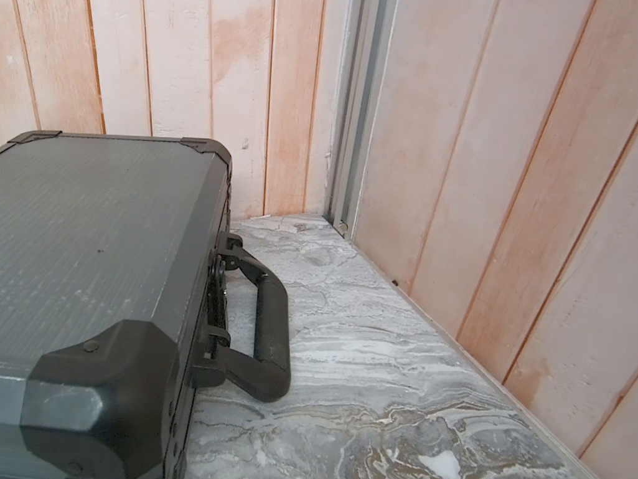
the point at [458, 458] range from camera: 264 millimetres
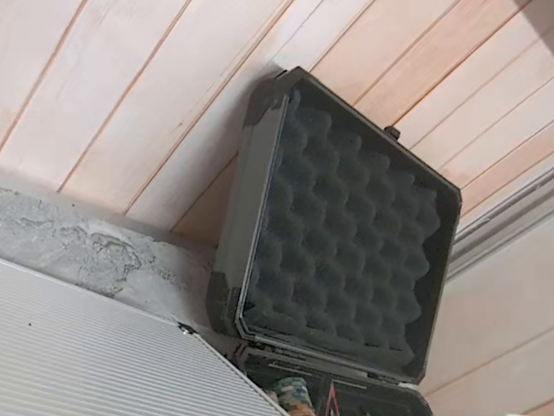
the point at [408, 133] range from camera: 676 millimetres
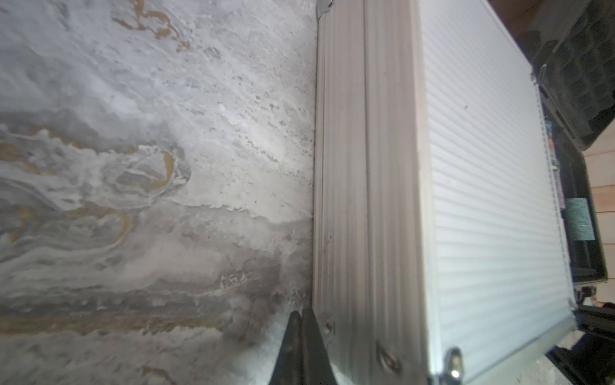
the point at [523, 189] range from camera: 129 millimetres
